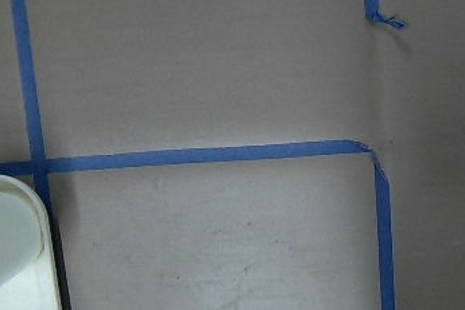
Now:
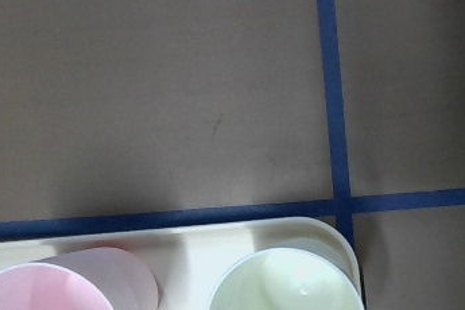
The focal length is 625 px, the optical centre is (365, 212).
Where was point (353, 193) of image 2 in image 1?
[48, 155]
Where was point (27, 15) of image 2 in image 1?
out of view
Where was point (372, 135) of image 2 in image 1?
[61, 106]
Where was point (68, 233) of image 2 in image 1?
out of view
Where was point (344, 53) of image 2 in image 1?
[34, 37]
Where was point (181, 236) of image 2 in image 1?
out of view
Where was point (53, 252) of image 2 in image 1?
out of view
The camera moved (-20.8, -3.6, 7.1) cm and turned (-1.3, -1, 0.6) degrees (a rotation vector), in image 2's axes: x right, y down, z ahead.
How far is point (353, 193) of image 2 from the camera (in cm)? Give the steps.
Match in image 1: (48, 155)
Lens distortion: small
Corrected for the turn = (48, 155) rotated by (1.3, 1, -0.6) degrees = (60, 144)
Parallax in x = 60 - 353 = -293 px
Pixels from centre = 60 - 365 = -305 px
Depth = (focal length * move right - pixels from centre * move ahead) / parallax = (625 * (-20.8) - (-305) * 7.1) / (-293) = (-13000 - (-2165.5)) / (-293) = -10834.5 / (-293) = 37.0 cm
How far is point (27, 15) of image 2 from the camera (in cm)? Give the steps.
Match in image 1: out of view, so can't triangulate
Depth by eye ~ 35.4 cm
